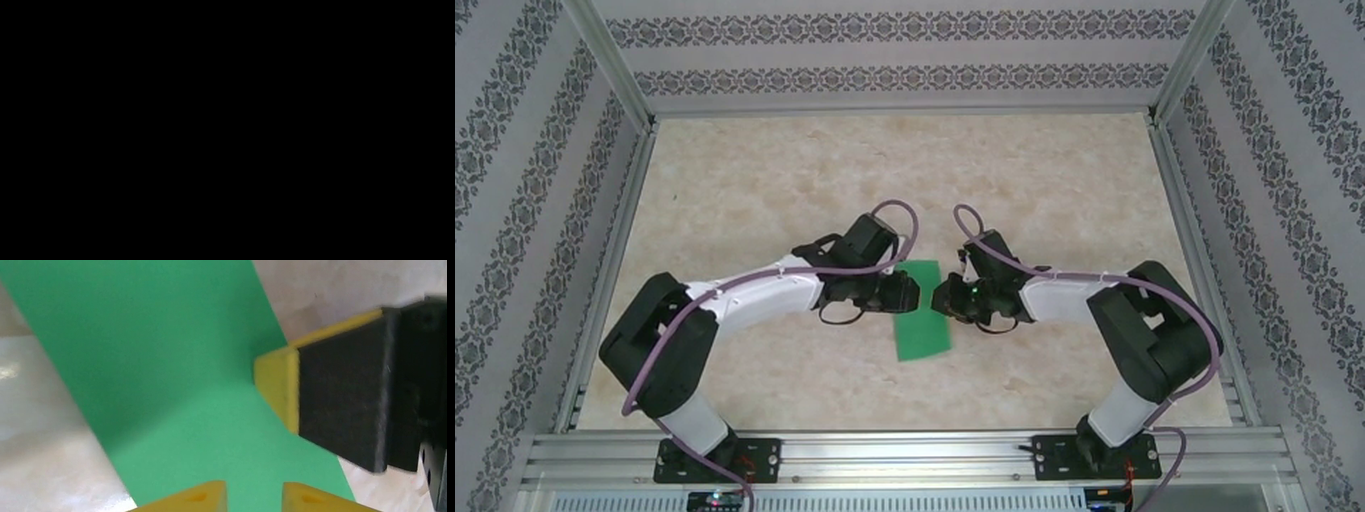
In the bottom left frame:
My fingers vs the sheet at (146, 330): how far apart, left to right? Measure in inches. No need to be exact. Best guess: 2 inches left.
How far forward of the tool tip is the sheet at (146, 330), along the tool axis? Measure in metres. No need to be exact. It's 0.06 metres.
